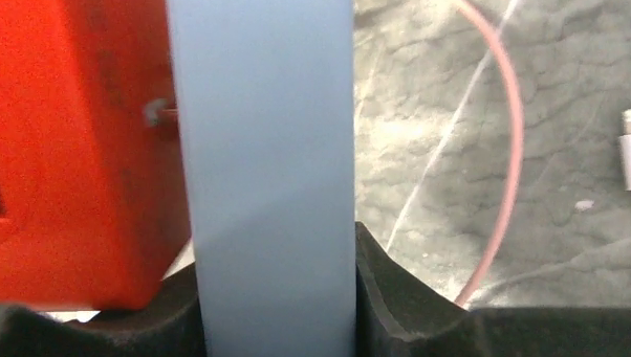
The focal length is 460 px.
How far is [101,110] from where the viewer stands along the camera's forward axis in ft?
0.209

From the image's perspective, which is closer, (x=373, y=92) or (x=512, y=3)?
(x=512, y=3)

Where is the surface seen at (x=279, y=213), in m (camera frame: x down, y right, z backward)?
(0.006, -0.006, -0.077)

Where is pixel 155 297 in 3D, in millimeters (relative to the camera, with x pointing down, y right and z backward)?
(21, -29, -82)

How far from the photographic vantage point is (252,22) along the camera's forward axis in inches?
2.58

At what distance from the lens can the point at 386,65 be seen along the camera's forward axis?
0.174m

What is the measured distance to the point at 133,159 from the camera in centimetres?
7.1

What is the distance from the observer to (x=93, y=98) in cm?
6.2

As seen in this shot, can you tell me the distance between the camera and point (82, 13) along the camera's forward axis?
2.35 inches

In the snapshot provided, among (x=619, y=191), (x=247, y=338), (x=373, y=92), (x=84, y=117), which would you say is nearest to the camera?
(x=84, y=117)

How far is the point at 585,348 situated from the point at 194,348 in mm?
60

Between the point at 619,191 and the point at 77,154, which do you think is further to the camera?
the point at 619,191

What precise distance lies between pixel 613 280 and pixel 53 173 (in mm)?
135

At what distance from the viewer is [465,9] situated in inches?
5.89

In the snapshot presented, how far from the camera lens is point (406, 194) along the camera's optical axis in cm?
17.0

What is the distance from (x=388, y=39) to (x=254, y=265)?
0.401 feet

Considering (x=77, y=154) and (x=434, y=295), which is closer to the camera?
(x=77, y=154)

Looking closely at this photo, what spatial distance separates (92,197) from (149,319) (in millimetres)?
21

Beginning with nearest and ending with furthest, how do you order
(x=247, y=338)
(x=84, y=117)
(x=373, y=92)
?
(x=84, y=117) → (x=247, y=338) → (x=373, y=92)

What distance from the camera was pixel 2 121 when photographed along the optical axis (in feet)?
0.199

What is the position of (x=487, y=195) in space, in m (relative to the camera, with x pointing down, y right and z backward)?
(0.005, 0.056, -0.147)

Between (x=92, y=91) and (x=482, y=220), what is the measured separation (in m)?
0.124

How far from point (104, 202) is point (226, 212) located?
0.061 ft
